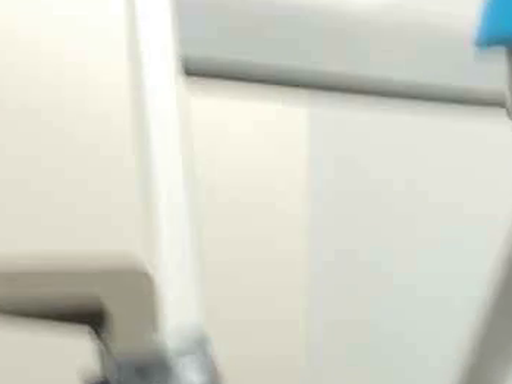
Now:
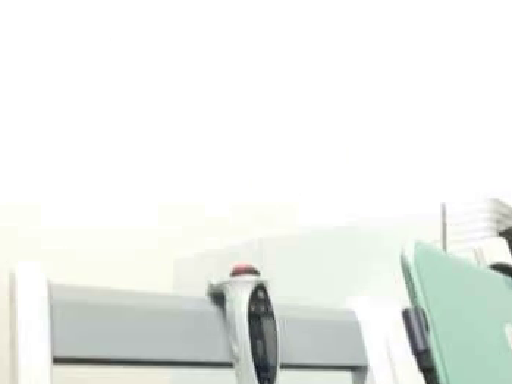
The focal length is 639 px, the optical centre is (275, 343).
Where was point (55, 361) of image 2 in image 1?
[184, 71]
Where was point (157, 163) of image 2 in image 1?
out of view
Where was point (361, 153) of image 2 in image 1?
out of view
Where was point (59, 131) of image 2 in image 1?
out of view
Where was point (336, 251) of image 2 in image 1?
out of view
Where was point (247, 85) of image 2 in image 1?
out of view
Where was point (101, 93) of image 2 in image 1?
out of view
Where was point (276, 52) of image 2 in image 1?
out of view
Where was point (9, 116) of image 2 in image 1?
out of view
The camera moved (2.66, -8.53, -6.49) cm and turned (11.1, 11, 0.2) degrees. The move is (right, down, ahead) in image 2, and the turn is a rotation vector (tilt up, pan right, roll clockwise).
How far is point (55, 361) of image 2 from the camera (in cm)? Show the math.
Same point in image 1: (184, 71)
Lens distortion: small
With the camera's turn undone = (184, 71) rotated by (-11.1, -11, -0.2) degrees = (62, 200)
Parallax in y = 200 − 361 = -161 px
Pixels from centre = 200 − 343 = -143 px
Depth = (focal length × move down − pixels from centre × move ahead) ÷ parallax = (639 × (-8.53) − (-143) × (-6.49)) ÷ (-161) = (-5450.67 − 928.07) ÷ (-161) = -6378.74 ÷ (-161) = 39.6 cm
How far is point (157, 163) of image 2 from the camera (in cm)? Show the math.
Same point in image 1: out of view, so can't triangulate
Depth ≈ 101.4 cm
